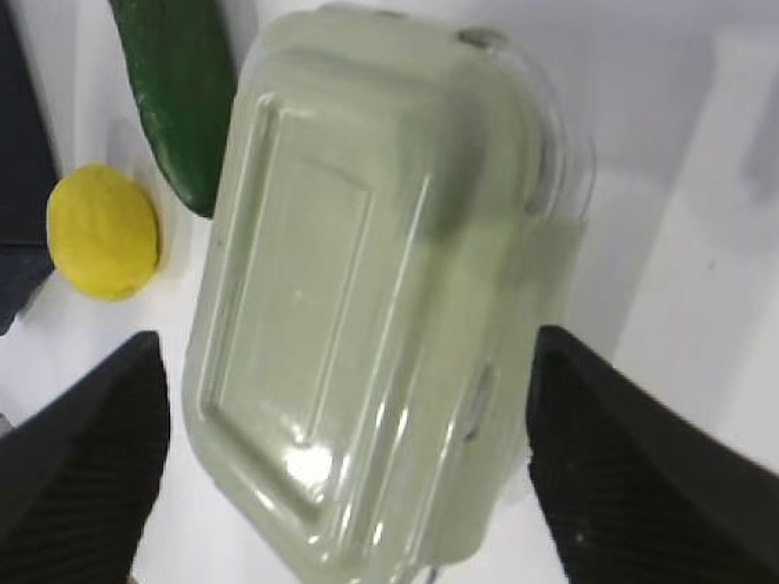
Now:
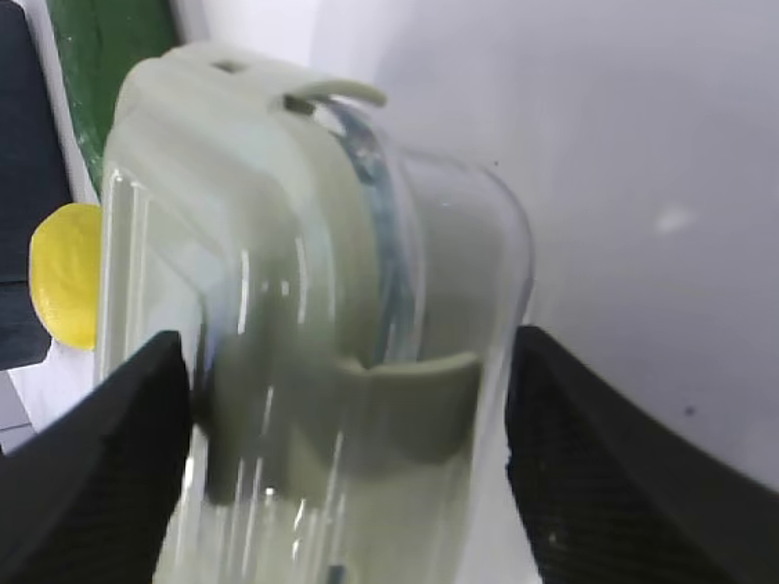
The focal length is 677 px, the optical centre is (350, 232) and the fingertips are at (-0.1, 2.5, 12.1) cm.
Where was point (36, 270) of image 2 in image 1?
[58, 224]
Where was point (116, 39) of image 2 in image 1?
[178, 8]
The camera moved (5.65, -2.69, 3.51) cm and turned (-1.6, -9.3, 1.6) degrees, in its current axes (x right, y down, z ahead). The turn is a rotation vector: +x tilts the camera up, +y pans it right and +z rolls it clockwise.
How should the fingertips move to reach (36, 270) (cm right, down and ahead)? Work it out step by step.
In image 1: (58, 224)
Lens distortion: small
Without the rotation = (58, 224) rotated by (1.6, 9.3, -1.6) degrees = (180, 212)
Shift in x = 180 - 36 = 144 px
Pixels from centre = 180 - 350 = -170 px
Depth = (focal length * move right - pixels from centre * move ahead) / shift = (677 * 5.65 - (-170) * 3.51) / 144 = (3825.05 - (-596.7)) / 144 = 4421.75 / 144 = 30.7 cm
Right of the camera ~ -14.1 cm
Down from the camera ~ 1.7 cm
Offset = (right, down, depth) - fingertips = (-14.1, 1.7, 30.7) - (-0.1, 2.5, 12.1) = (-14.0, -0.8, 18.6) cm
Is that point where the fingertips would close? no
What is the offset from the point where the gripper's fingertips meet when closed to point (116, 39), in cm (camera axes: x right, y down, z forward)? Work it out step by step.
In image 1: (178, 8)
Lens distortion: small
Without the rotation = (178, 8) rotated by (1.6, 9.3, -1.6) degrees = (284, -3)
Shift in x = 284 - 116 = 168 px
Pixels from centre = 284 - 350 = -66 px
Depth = (focal length * move right - pixels from centre * move ahead) / shift = (677 * 5.65 - (-66) * 3.51) / 168 = (3825.05 - (-231.66)) / 168 = 4056.71 / 168 = 24.1 cm
Right of the camera = (x - centre x) * depth / focal length = (116 - 350) * 24.1 / 677 = -8.3 cm
Down from the camera = (y - centre y) * depth / focal length = (39 - 232) * 24.1 / 677 = -6.9 cm
Offset = (right, down, depth) - fingertips = (-8.3, -6.9, 24.1) - (-0.1, 2.5, 12.1) = (-8.2, -9.4, 12.0) cm
Is that point where the fingertips would close? no
